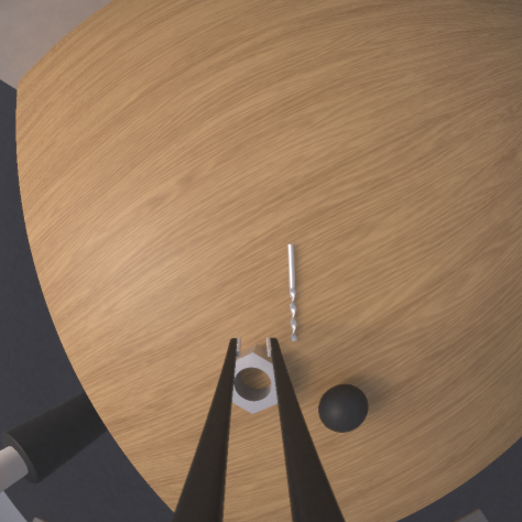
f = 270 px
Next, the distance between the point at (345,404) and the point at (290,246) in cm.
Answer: ~11 cm
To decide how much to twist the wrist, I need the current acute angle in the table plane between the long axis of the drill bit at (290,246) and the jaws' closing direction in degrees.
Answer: ~88°
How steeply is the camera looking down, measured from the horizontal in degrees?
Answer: ~83°
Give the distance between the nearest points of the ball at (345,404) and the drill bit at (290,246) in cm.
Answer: ~4 cm
